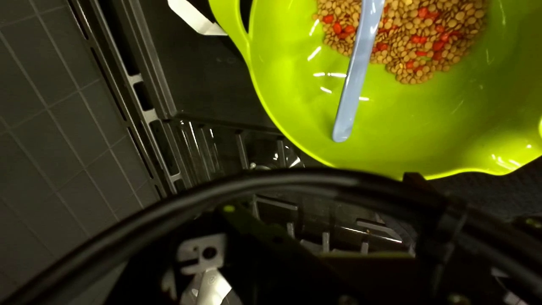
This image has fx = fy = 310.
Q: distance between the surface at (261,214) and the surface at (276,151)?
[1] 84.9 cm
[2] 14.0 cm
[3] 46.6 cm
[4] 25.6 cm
[2]
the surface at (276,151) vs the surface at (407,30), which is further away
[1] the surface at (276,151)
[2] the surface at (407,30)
[1]
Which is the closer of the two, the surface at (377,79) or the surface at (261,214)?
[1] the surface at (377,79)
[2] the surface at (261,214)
[1]
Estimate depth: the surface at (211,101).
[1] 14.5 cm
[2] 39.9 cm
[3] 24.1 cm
[2]
